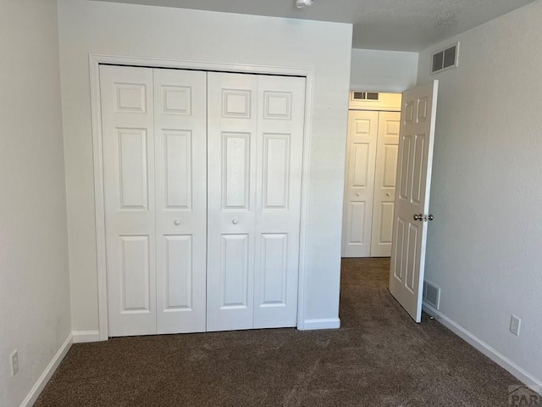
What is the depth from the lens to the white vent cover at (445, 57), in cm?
310.5
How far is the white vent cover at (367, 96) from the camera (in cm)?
479.3
